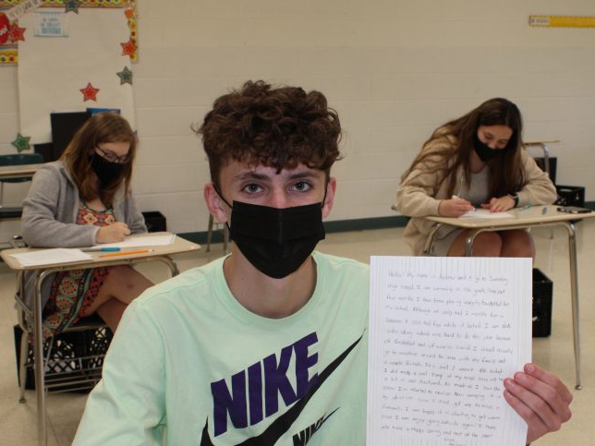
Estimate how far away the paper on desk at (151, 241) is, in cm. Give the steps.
Opposite edges: (120, 243), (173, 240)
Physical size ≈ 21.0 cm
Size in the image = √((173 - 120)² + (243 - 240)²) = 53 px
Focal length ≈ 820 px
Depth = focal length · physical size / size in the image = 820 · 21.0 / 53 = 324.9 cm
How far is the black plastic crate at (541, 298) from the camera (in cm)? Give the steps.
Opposite edges: (541, 270), (540, 338)
Physical size ≈ 36.0 cm
Size in the image = √((541 - 540)² + (338 - 270)²) = 68 px
Depth = focal length · physical size / size in the image = 820 · 36.0 / 68 = 434.1 cm
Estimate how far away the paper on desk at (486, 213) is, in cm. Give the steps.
Opposite edges: (462, 215), (513, 216)
Physical size ≈ 22.5 cm
Size in the image = √((513 - 462)² + (216 - 215)²) = 51 px
Depth = focal length · physical size / size in the image = 820 · 22.5 / 51 = 361.8 cm
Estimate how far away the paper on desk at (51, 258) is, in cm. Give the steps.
Opposite edges: (16, 261), (89, 254)
Physical size ≈ 25.8 cm
Size in the image = √((89 - 16)² + (261 - 254)²) = 73 px
Depth = focal length · physical size / size in the image = 820 · 25.8 / 73 = 289.8 cm
